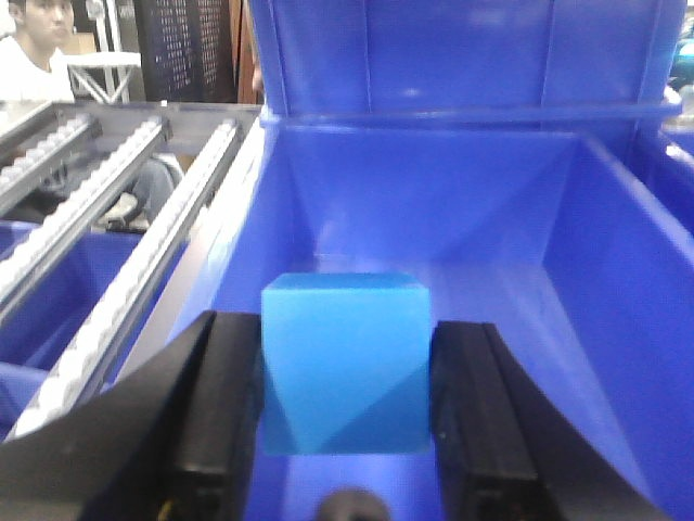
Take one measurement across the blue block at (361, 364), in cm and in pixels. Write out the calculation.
Actual size ≈ 3.3 cm
Endpoints: (265, 364), (427, 364)
Size in the image = 427 - 265 = 162 px
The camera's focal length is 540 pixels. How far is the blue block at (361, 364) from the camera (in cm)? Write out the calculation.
Distance = focal length · actual size / size in the image = 540 · 3.3 / 162 = 11.0 cm
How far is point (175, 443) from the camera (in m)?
0.081
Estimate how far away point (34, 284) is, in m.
0.682
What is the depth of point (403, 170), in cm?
60.1
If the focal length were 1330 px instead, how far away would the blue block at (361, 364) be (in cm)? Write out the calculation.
Distance = focal length · actual size / size in the image = 1330 · 3.3 / 162 = 27.1 cm
